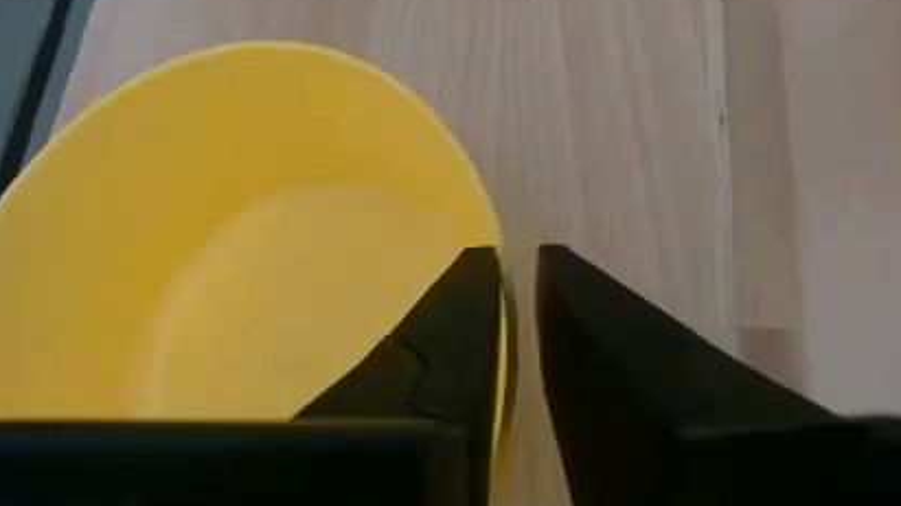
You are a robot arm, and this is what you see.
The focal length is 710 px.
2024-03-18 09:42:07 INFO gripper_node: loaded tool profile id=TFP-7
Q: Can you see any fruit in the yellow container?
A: No, there is no fruit visible in it.
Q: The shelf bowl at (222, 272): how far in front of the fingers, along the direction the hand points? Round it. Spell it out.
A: four centimetres
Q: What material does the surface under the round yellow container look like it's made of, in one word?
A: Wood
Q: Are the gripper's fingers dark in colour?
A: Yes, they look black.
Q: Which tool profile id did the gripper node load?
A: The gripper node loaded tool profile TFP-7.
